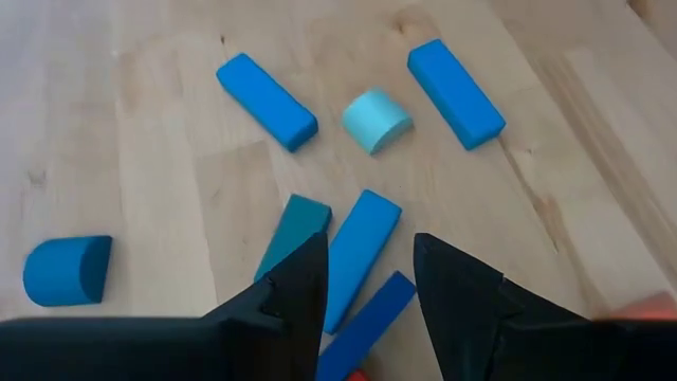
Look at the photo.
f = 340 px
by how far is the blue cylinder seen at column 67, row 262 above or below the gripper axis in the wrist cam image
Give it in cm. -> down 3.8 cm
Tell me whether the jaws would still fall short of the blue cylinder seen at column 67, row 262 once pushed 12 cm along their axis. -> no
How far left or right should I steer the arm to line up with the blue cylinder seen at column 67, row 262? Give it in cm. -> left 15.3 cm
